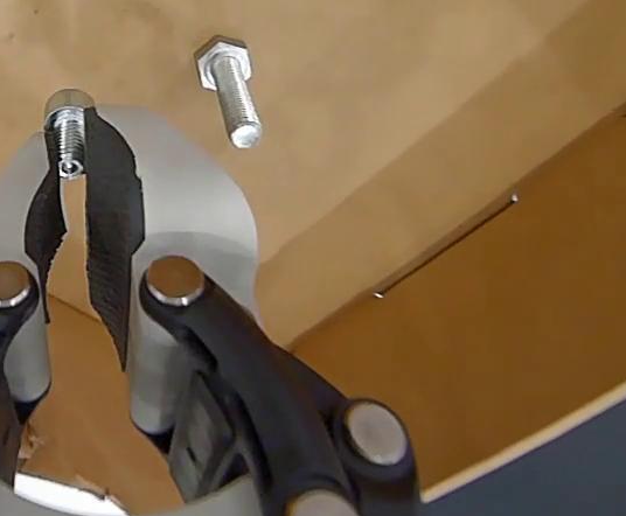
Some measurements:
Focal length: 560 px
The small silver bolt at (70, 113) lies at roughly 0.113 m from the camera.
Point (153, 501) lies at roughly 0.176 m from the camera.
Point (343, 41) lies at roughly 0.153 m from the camera.
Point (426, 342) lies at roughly 0.206 m from the camera.
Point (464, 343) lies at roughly 0.199 m from the camera.
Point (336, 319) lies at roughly 0.229 m from the camera.
